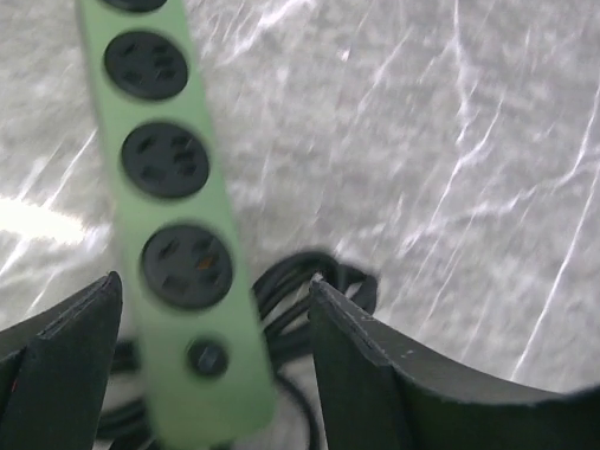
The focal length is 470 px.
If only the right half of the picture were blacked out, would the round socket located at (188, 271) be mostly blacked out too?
No.

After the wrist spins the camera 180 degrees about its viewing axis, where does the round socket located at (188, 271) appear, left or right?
Right.

